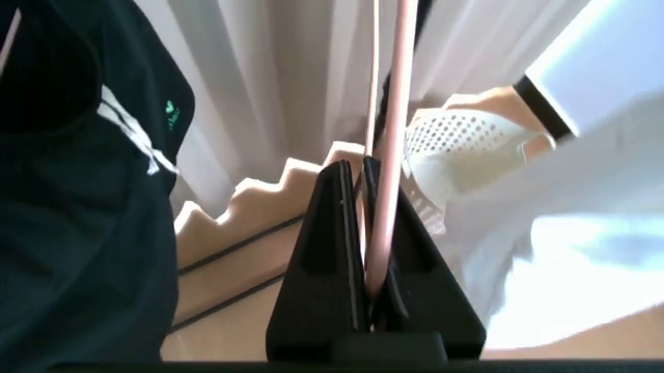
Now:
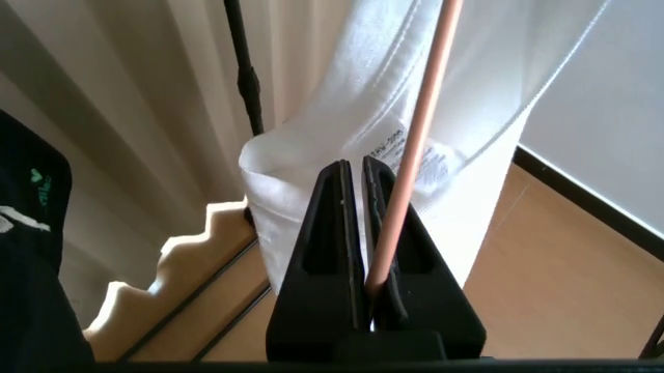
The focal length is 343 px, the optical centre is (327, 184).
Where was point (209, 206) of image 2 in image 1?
[288, 161]
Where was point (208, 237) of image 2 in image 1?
[279, 189]
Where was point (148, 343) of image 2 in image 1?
[204, 266]
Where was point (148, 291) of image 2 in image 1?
[216, 221]
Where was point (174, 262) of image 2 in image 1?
[244, 202]
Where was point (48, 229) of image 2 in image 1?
[178, 172]
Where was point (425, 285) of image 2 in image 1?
on the gripper
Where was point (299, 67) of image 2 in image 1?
[425, 53]
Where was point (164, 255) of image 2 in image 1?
[237, 192]
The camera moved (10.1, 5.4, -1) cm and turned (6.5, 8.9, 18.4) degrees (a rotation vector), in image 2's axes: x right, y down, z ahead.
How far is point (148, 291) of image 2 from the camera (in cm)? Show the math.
In image 1: (216, 221)
Lens distortion: small
Without the rotation = (216, 221) rotated by (-6.5, -8.9, -18.4) degrees = (177, 310)
Disparity in x = 177 − 148 = 29 px
Pixels from centre = 177 − 327 = -150 px
Depth = (focal length × move right − pixels from centre × move ahead) / disparity = (343 × 10.1 − (-150) × (-1)) / 29 = (3464.3 − 150) / 29 = 3314.3 / 29 = 114.3 cm
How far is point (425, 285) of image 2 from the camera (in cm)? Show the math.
In image 1: it moves with the camera, so can't triangulate
Estimated depth ≈ 8.3 cm
